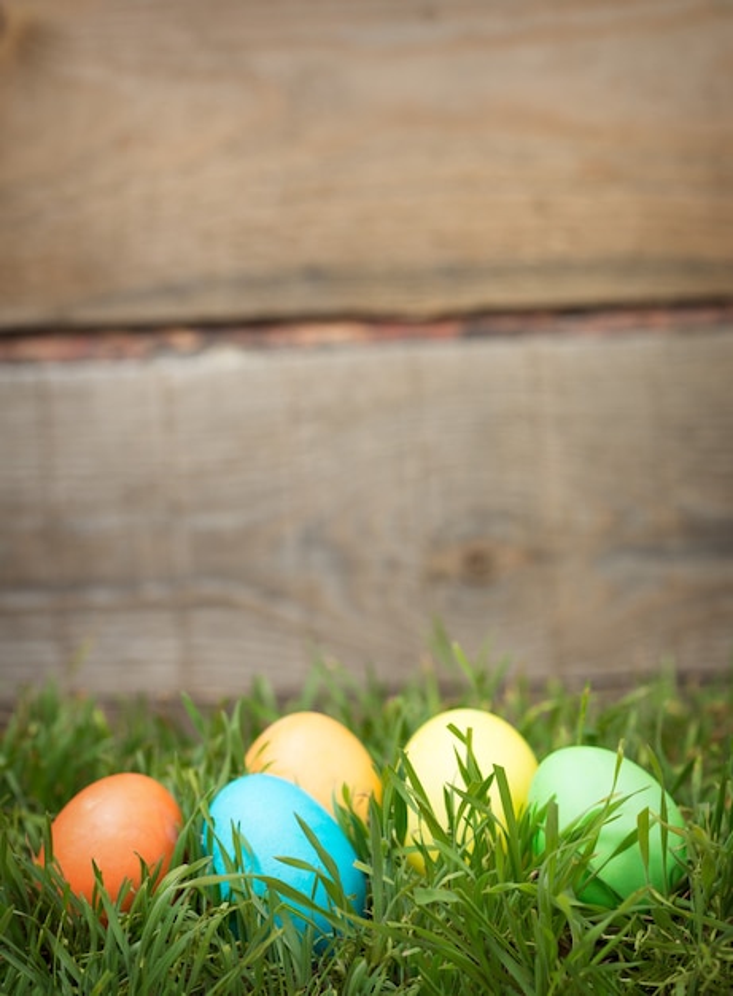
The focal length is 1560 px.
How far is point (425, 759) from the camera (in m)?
0.498
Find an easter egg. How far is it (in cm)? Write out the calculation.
Pixel: (282, 847)
Endpoints: (217, 794), (361, 912)
Span in the image = sqrt((361 - 217)^2 + (912 - 794)^2) = 186 px
Actual span ≈ 5.6 cm
Distance from the camera = focal length * actual span / span in the image = 1560 * 5.6 / 186 = 47.0 cm
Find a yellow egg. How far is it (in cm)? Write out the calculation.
Pixel: (449, 759)
Endpoints: (407, 839), (508, 723)
Span in the image = sqrt((508 - 407)^2 + (839 - 723)^2) = 154 px
Actual span ≈ 4.9 cm
Distance from the camera = focal length * actual span / span in the image = 1560 * 4.9 / 154 = 49.6 cm
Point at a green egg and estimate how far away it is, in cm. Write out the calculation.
Pixel: (624, 810)
Endpoints: (558, 751), (668, 891)
Span in the image = sqrt((668 - 558)^2 + (891 - 751)^2) = 178 px
Actual span ≈ 5.4 cm
Distance from the camera = focal length * actual span / span in the image = 1560 * 5.4 / 178 = 47.3 cm
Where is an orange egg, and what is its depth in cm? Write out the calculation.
Pixel: (115, 834)
Endpoints: (62, 872), (170, 794)
Span in the image = sqrt((170 - 62)^2 + (872 - 794)^2) = 133 px
Actual span ≈ 4.1 cm
Distance from the camera = focal length * actual span / span in the image = 1560 * 4.1 / 133 = 48.1 cm
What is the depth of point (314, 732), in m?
0.520
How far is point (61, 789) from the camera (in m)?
0.574
